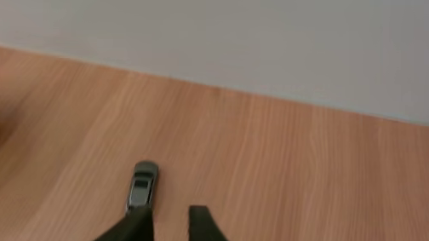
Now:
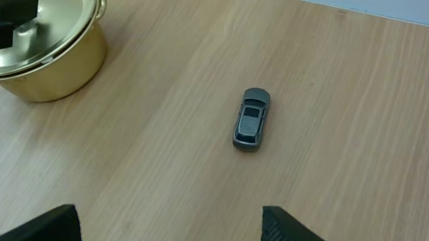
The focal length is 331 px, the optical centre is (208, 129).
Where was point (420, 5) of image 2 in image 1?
[274, 83]
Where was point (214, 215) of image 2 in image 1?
out of view
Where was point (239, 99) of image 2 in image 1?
[131, 172]
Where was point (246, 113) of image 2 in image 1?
[136, 185]
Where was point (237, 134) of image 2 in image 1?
[129, 206]
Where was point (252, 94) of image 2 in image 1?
[141, 167]
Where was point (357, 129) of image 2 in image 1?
[234, 189]
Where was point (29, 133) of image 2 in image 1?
out of view
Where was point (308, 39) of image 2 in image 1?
[190, 113]
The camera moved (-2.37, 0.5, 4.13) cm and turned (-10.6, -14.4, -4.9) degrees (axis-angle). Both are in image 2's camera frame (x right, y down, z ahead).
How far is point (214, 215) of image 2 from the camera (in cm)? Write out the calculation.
Same point in image 1: out of view, so can't triangulate
Depth by eye ≈ 29.0 cm
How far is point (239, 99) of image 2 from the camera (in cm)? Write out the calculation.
Same point in image 1: (131, 172)
Lens distortion: small
Without the rotation = (131, 172) rotated by (10.6, 14.4, 4.9) degrees = (215, 107)
Shift in x = 215 - 239 = -24 px
Pixels from centre = 215 - 208 = 7 px
Depth = (focal length × move right - pixels from centre × move ahead) / shift = (331 × (-2.37) - 7 × 4.13) / (-24) = (-784.47 - 28.91) / (-24) = -813.38 / (-24) = 33.9 cm
